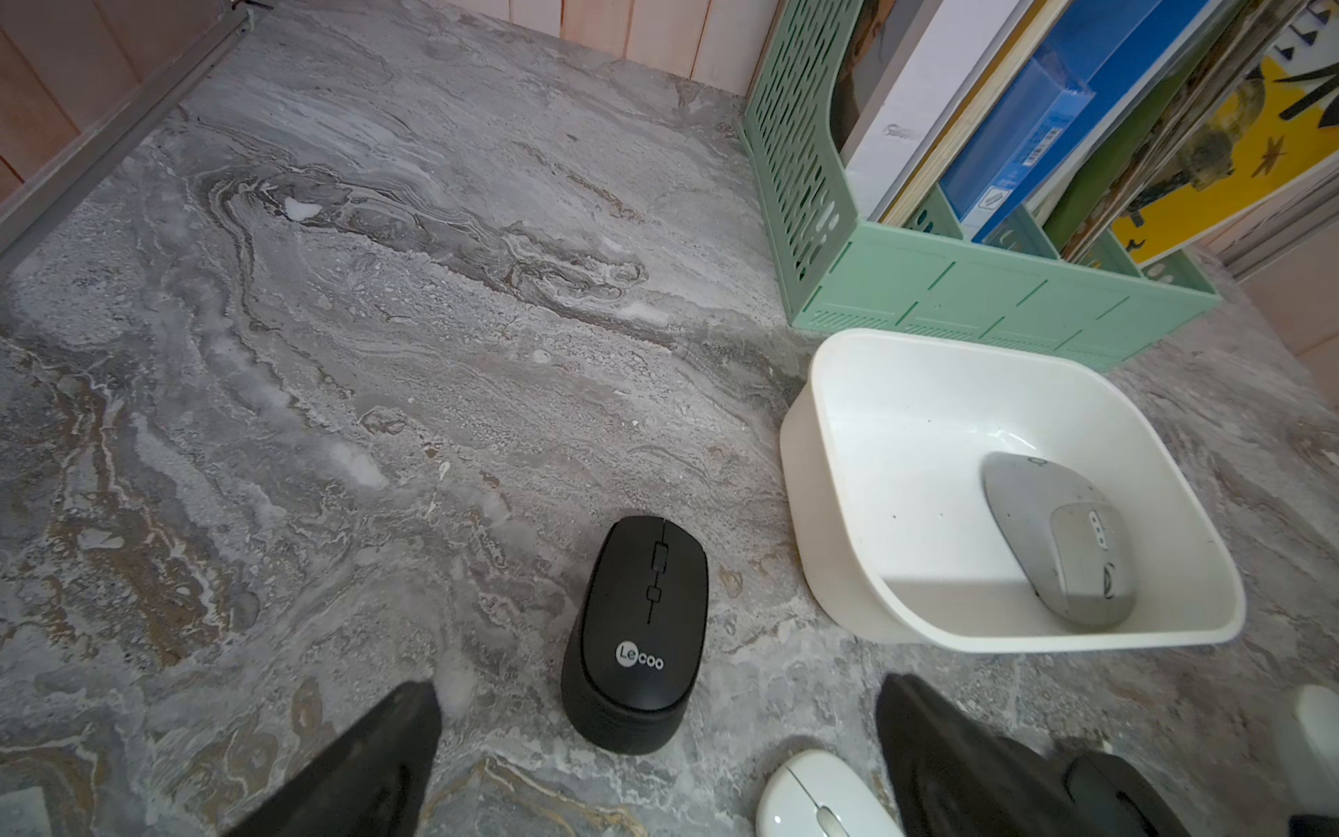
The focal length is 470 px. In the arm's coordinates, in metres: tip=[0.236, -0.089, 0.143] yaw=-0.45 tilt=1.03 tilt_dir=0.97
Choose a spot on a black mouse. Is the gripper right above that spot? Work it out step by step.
Black mouse: pixel (639, 632)
Spot straight below the gripper: (592, 712)
Error right in the image: about 0.016 m
Error up in the image: about 0.028 m
Image right, in the arm's axes = (cos(yaw), sin(yaw)) = (cos(-0.45), sin(-0.45)) = (0.900, -0.435)
Image up, in the arm's axes = (-sin(yaw), cos(yaw)) = (0.435, 0.900)
Move = error right * image right + error up * image up = 0.016 * (0.900, -0.435) + 0.028 * (0.435, 0.900) = (0.027, 0.018) m
Target = tip + move = (0.236, -0.089) + (0.027, 0.018) = (0.263, -0.071) m
Distance to move = sqrt(0.027^2 + 0.018^2) = 0.032 m
Lined up (within 0.02 m)? 0.032 >= 0.02, so no
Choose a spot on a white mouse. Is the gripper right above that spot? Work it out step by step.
White mouse: pixel (816, 800)
Spot straight below the gripper: (592, 712)
Error right in the image: about 0.098 m
Error up in the image: about -0.030 m
Image right, in the arm's axes = (cos(yaw), sin(yaw)) = (cos(-0.45), sin(-0.45)) = (0.900, -0.435)
Image up, in the arm's axes = (-sin(yaw), cos(yaw)) = (0.435, 0.900)
Move = error right * image right + error up * image up = 0.098 * (0.900, -0.435) + (-0.030) * (0.435, 0.900) = (0.075, -0.070) m
Target = tip + move = (0.236, -0.089) + (0.075, -0.070) = (0.311, -0.159) m
Distance to move = sqrt(0.075^2 + (-0.070)^2) = 0.103 m
Lined up (within 0.02 m)? 0.103 >= 0.02, so no
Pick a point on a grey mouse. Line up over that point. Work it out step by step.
Grey mouse: pixel (1062, 524)
Spot straight below the gripper: (592, 712)
Error right in the image: about 0.268 m
Error up in the image: about 0.091 m
Image right, in the arm's axes = (cos(yaw), sin(yaw)) = (cos(-0.45), sin(-0.45)) = (0.900, -0.435)
Image up, in the arm's axes = (-sin(yaw), cos(yaw)) = (0.435, 0.900)
Move = error right * image right + error up * image up = 0.268 * (0.900, -0.435) + 0.091 * (0.435, 0.900) = (0.281, -0.035) m
Target = tip + move = (0.236, -0.089) + (0.281, -0.035) = (0.517, -0.124) m
Distance to move = sqrt(0.281^2 + (-0.035)^2) = 0.283 m
Lined up before the move (within 0.02 m)? 0.283 >= 0.02, so no
